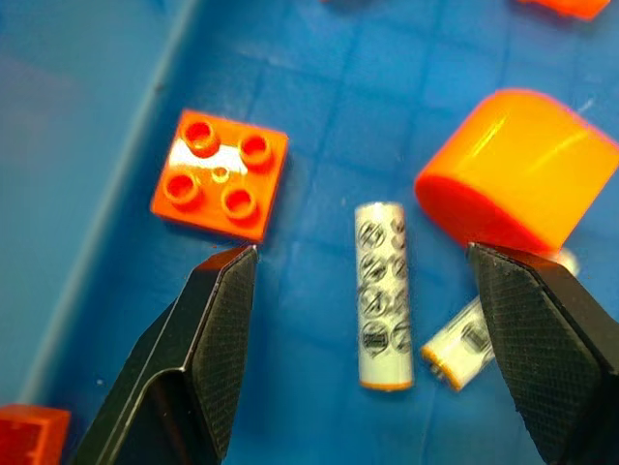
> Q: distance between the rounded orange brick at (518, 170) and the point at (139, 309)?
10.0 cm
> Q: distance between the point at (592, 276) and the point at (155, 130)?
13.6 cm
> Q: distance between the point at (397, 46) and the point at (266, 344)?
10.5 cm
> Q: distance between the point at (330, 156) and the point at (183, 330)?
7.2 cm
